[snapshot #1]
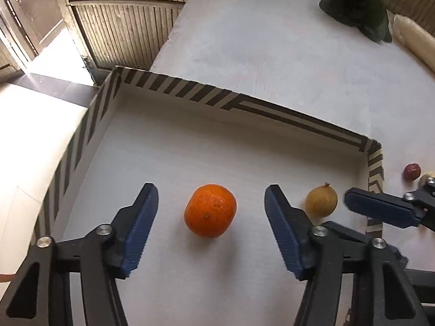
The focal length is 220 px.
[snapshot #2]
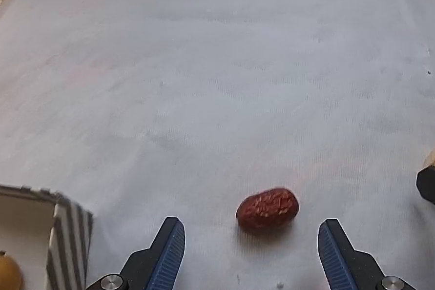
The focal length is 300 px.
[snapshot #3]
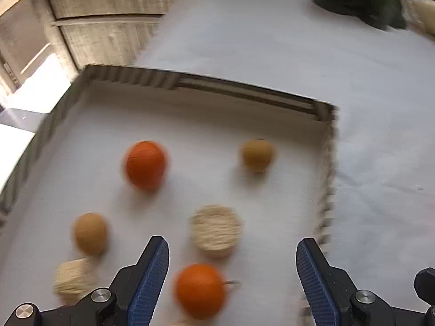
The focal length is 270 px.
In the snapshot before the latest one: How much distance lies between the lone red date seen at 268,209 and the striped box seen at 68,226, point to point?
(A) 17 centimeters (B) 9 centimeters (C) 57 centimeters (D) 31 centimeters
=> (B) 9 centimeters
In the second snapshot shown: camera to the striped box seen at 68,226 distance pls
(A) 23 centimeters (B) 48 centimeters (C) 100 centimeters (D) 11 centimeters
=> (D) 11 centimeters
